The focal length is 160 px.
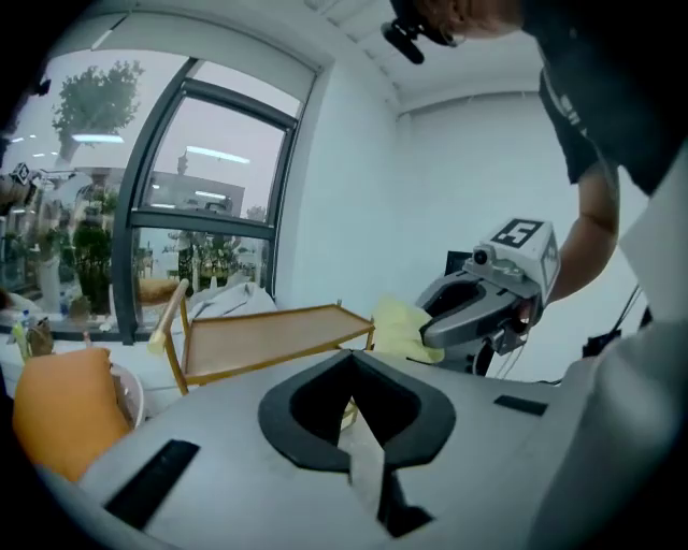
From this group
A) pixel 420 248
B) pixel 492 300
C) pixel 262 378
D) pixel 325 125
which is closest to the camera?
pixel 262 378

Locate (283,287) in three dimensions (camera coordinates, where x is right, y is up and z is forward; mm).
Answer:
(-372, -88, 918)

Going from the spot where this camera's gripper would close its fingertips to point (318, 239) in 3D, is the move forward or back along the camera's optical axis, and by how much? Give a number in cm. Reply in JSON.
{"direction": "forward", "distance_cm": 80.4}

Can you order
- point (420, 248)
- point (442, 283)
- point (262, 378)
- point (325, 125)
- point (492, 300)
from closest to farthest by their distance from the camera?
point (262, 378)
point (492, 300)
point (442, 283)
point (325, 125)
point (420, 248)

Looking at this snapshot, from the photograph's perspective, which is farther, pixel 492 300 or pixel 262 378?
pixel 492 300

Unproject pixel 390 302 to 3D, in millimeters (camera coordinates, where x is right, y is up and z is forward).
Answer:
(44, -30, 159)

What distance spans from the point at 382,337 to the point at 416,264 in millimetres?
1351

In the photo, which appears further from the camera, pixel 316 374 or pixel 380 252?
pixel 380 252

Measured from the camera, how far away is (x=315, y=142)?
2.549 ft

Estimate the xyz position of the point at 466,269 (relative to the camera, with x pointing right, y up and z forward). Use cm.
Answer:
(16.3, 0.4, 19.3)

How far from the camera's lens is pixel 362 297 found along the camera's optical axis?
1290mm

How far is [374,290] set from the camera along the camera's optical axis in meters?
1.40

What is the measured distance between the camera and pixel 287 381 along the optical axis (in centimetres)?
6.6

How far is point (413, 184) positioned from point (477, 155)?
62.8 cm

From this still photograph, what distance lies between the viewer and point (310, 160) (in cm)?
78.2

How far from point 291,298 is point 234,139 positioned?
1026 mm

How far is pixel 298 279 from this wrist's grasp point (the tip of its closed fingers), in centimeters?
80.2

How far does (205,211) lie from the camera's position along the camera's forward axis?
70.5cm

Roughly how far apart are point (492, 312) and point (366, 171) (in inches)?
49.43

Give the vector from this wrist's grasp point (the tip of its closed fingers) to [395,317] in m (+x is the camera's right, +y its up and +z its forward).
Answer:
(0.038, 0.010, 0.039)

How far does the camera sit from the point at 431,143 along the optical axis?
3.892ft

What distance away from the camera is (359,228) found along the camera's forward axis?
1140mm

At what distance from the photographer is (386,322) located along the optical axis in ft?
0.49

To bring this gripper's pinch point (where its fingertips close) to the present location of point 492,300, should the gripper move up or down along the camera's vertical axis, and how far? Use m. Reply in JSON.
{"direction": "up", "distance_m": 0.025}

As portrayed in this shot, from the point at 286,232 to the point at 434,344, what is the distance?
3.071 feet

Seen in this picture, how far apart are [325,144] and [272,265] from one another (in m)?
0.82

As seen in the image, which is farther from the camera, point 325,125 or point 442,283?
point 325,125
